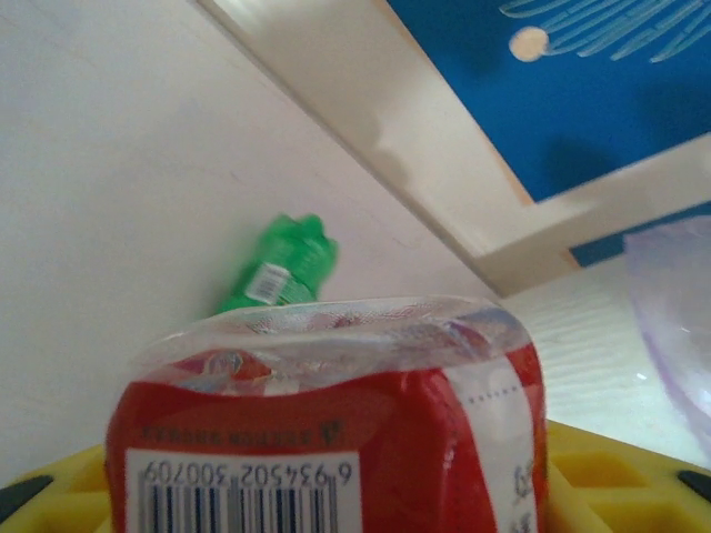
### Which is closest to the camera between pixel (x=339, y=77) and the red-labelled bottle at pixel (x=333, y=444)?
The red-labelled bottle at pixel (x=333, y=444)

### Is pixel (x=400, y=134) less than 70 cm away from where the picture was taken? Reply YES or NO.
YES

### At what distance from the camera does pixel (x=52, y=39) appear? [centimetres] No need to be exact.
28 cm

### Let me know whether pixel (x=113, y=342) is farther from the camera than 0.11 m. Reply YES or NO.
YES

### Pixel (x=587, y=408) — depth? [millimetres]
449 mm

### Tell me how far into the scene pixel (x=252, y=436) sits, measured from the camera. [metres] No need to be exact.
0.05 m

